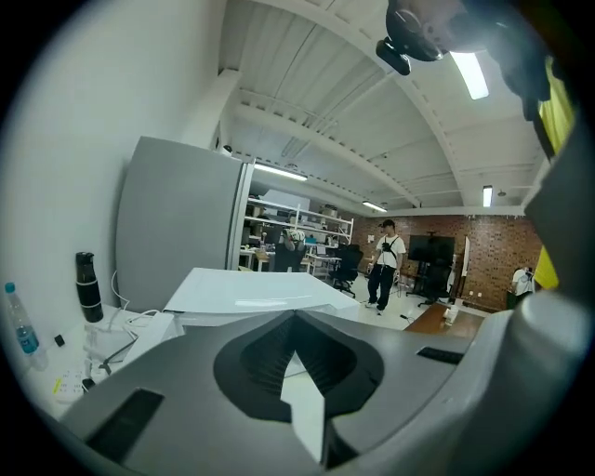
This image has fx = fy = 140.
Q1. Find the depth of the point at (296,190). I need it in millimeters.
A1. 4361 mm

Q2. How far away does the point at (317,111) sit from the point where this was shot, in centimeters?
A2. 162.3 cm

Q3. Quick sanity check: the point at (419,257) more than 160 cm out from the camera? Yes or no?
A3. yes

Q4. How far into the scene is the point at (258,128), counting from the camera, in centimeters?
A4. 218.3 cm

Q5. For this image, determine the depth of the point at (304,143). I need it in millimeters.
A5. 2509 mm

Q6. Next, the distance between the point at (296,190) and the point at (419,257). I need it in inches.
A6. 178.3 in

